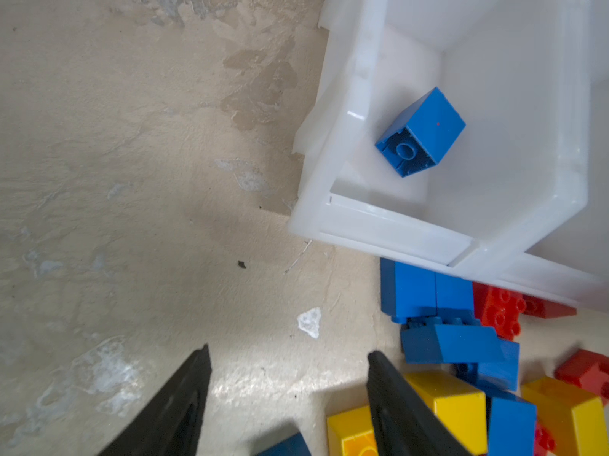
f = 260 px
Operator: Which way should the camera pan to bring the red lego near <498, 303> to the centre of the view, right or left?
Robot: Right
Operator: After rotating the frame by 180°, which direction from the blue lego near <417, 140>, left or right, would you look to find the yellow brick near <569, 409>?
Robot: Left
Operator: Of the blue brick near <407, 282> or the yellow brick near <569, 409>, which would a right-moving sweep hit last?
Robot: The yellow brick
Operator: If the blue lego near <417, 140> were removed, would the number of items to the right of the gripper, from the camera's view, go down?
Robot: Yes
